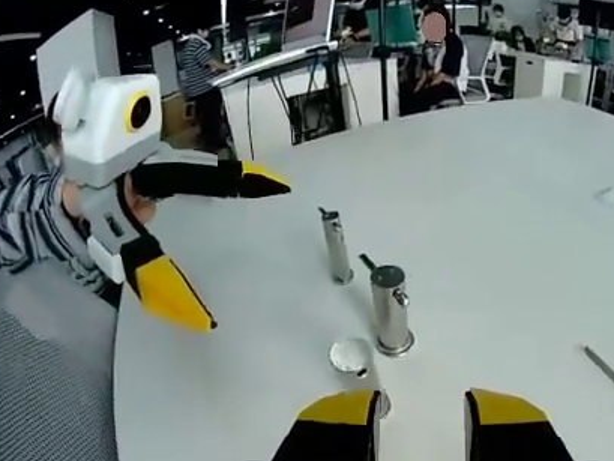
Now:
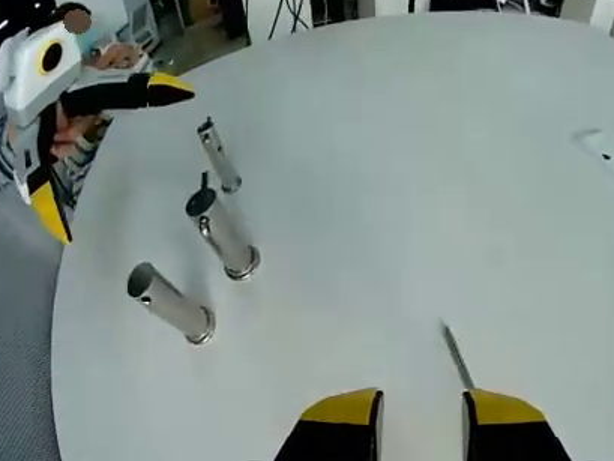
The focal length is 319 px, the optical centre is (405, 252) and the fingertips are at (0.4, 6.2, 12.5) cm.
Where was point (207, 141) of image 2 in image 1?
[337, 230]
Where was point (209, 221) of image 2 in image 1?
[402, 293]
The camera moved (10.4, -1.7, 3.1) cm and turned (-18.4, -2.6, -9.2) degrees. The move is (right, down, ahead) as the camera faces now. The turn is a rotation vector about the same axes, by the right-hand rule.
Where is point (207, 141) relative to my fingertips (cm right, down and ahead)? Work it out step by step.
In image 1: (337, 230)
Lens distortion: too large to triangulate
Estimated depth ~ 17.9 cm
Right of the camera ~ -13.6 cm
Down from the camera ~ -7.6 cm
From the fingertips = (right, down, depth) - fingertips = (-13.6, -7.6, 17.9) - (0.4, 6.2, 12.5) = (-14.0, -13.8, 5.4) cm
Would the fingertips close on that exact spot? no
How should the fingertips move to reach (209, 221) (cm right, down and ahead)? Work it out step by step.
In image 1: (402, 293)
Lens distortion: too large to triangulate
Estimated depth ~ 13.5 cm
Right of the camera ~ -9.7 cm
Down from the camera ~ -1.5 cm
From the fingertips = (right, down, depth) - fingertips = (-9.7, -1.5, 13.5) - (0.4, 6.2, 12.5) = (-10.1, -7.7, 1.0) cm
Would the fingertips close on that exact spot? no
